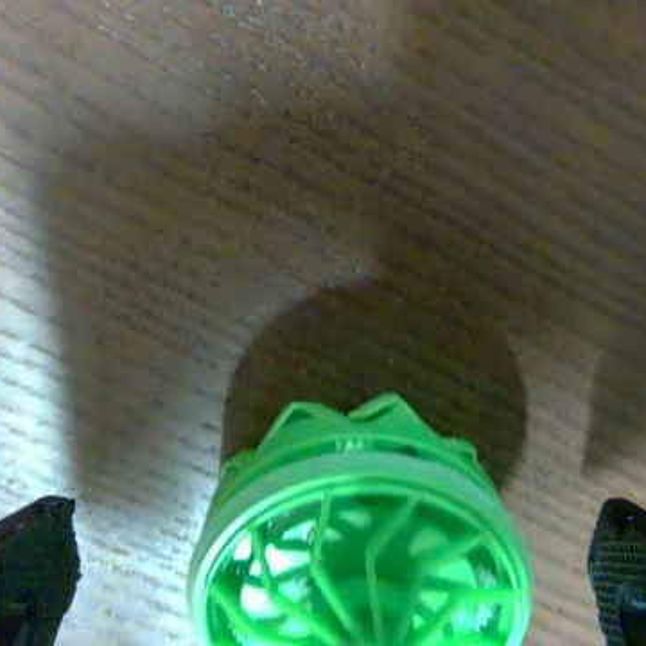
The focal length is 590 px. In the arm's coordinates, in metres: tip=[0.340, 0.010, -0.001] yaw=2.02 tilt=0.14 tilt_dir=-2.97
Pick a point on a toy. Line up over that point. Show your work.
Toy: pixel (359, 537)
Spot straight below the gripper: (319, 530)
Error right in the image ≈ 0.005 m
Error up in the image ≈ 0.009 m
Image right, in the arm's axes = (cos(yaw), sin(yaw)) = (cos(2.02), sin(2.02)) = (-0.434, 0.901)
Image up, in the arm's axes = (-sin(yaw), cos(yaw)) = (-0.901, -0.434)
Move = error right * image right + error up * image up = 0.005 * (-0.434, 0.901) + 0.009 * (-0.901, -0.434) = (-0.010, 0.001) m
Goal = tip + move = (0.340, 0.010) + (-0.010, 0.001) = (0.330, 0.011) m
Length of the move = sqrt((-0.010)^2 + 0.001^2) = 0.010 m
Already lined up (within 0.02 m)? 0.010 < 0.02, so yes
